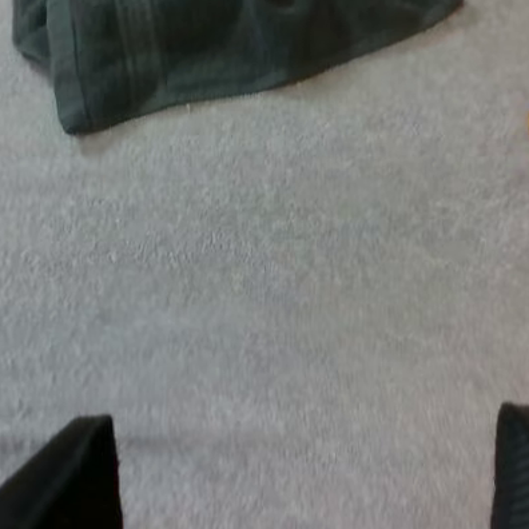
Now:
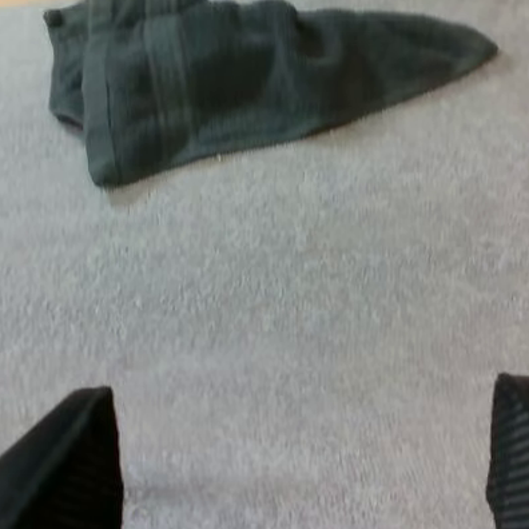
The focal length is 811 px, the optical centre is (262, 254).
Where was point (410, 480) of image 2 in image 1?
[366, 437]
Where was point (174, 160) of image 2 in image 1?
[143, 108]
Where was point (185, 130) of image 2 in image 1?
[153, 76]
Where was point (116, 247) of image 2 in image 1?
[90, 199]
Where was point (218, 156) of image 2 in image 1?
[187, 105]
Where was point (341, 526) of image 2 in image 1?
[305, 479]
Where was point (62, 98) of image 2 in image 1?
[25, 33]
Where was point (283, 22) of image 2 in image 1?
out of view
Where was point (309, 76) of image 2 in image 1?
[277, 25]
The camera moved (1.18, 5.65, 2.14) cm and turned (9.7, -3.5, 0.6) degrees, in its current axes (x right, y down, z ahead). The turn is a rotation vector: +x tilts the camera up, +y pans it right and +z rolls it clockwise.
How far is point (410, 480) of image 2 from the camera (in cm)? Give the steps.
Same point in image 1: (366, 437)
Lens distortion: small
With the camera's turn undone = (366, 437) rotated by (-9.7, 3.5, -0.6) degrees = (427, 590)
Parallax in y = 590 - 480 = 110 px
Pixels from centre = 590 - 254 = 336 px
Depth = (focal length × move down - pixels from centre × move ahead) / parallax = (811 × 5.65 - 336 × 2.14) / 110 = (4582.15 - 719.04) / 110 = 3863.11 / 110 = 35.1 cm
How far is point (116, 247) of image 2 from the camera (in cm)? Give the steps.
Same point in image 1: (90, 199)
Lens distortion: small
With the camera's turn undone = (90, 199) rotated by (-9.7, 3.5, -0.6) degrees = (141, 338)
Parallax in y = 338 - 247 = 91 px
Pixels from centre = 338 - 254 = 84 px
Depth = (focal length × move down - pixels from centre × move ahead) / parallax = (811 × 5.65 - 84 × 2.14) / 91 = (4582.15 - 179.76) / 91 = 4402.39 / 91 = 48.4 cm
